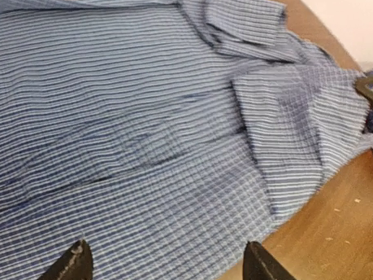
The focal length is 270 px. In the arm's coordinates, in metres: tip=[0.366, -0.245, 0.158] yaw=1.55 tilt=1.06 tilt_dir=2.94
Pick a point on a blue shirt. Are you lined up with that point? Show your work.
Blue shirt: pixel (102, 98)
Where the gripper would land if lowered vertically: (118, 268)
Error right in the picture ≈ -0.031 m
Error up in the picture ≈ 0.167 m
Picture right, in the arm's axes = (cos(yaw), sin(yaw)) = (cos(1.55), sin(1.55)) = (0.021, 1.000)
Picture up, in the arm's axes = (-sin(yaw), cos(yaw)) = (-1.000, 0.021)
Move = error right · picture right + error up · picture up = -0.031 · (0.021, 1.000) + 0.167 · (-1.000, 0.021) = (-0.168, -0.027) m
Target = tip + move = (0.366, -0.245) + (-0.168, -0.027) = (0.198, -0.272) m
Distance to move = √((-0.168)² + (-0.027)²) = 0.170 m
Lined up (within 0.02 m)? 0.170 ≥ 0.02, so no
